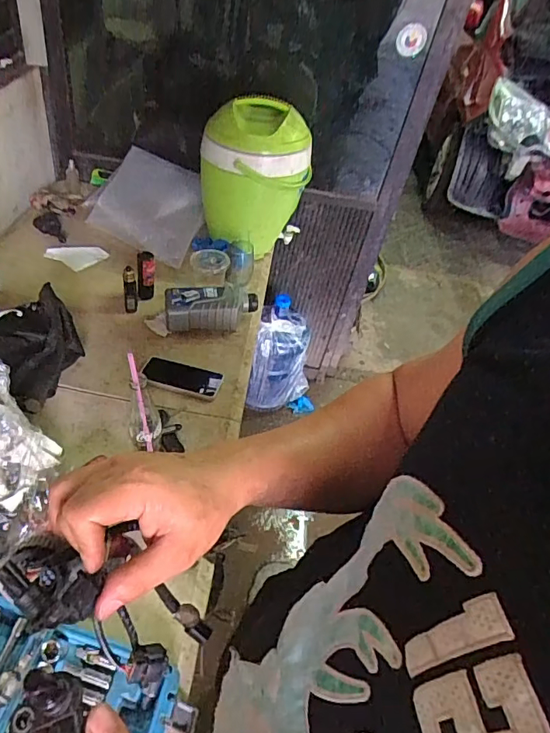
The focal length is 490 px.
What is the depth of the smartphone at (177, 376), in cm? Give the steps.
Edge pixels: (141, 368), (219, 388)
Physical span across the view ~ 16.9 cm
Apparent span = sqrt((219 - 141)**2 + (388 - 368)**2) = 81 px
Depth = focal length * physical span / apparent span = 490 * 16.9 / 81 = 102.2 cm
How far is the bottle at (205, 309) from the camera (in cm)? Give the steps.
Edge pixels: (164, 308), (258, 307)
Physical span across the view ~ 21.8 cm
Apparent span = sqrt((258 - 164)**2 + (308 - 307)**2) = 94 px
Depth = focal length * physical span / apparent span = 490 * 21.8 / 94 = 113.6 cm
